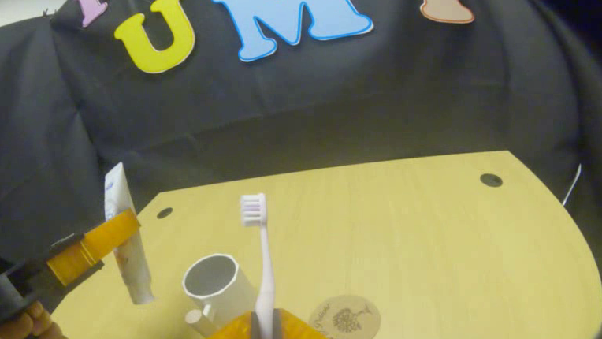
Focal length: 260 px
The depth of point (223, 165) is 82.1 centimetres.
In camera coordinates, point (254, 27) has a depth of 57.5 centimetres.
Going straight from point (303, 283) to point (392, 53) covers 55.8 centimetres.
